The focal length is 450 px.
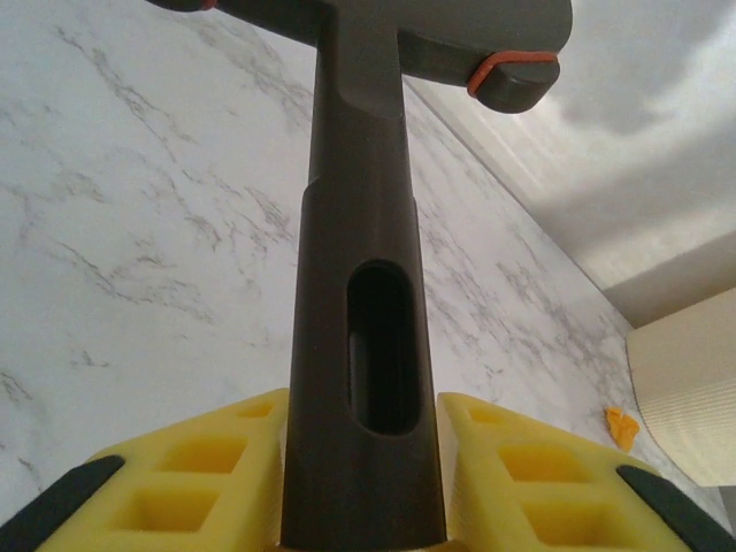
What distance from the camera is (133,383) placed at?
20.9 cm

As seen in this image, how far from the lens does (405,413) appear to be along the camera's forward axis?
0.241 ft

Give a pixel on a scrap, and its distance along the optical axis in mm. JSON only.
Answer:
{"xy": [622, 427], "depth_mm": 519}

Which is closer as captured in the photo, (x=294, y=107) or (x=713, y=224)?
(x=294, y=107)

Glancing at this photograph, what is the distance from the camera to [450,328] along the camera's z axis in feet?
1.308

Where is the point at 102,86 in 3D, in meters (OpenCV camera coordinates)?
(-0.159, -0.113, 0.269)

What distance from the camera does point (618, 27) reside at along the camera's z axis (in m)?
0.488

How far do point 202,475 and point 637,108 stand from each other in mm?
632

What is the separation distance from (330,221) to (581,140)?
1.971 feet

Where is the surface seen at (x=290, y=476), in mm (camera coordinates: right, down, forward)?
(-11, 30, 67)

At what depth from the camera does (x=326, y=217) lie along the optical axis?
0.079 m

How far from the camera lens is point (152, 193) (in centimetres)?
26.0

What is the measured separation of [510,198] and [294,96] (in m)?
0.357

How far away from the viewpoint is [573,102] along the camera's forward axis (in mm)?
552

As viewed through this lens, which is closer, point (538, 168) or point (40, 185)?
point (40, 185)

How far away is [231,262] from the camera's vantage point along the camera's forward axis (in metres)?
0.275

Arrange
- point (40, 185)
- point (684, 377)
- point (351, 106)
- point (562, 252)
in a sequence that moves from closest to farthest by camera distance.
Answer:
point (351, 106)
point (40, 185)
point (684, 377)
point (562, 252)

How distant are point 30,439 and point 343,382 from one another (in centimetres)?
17.5
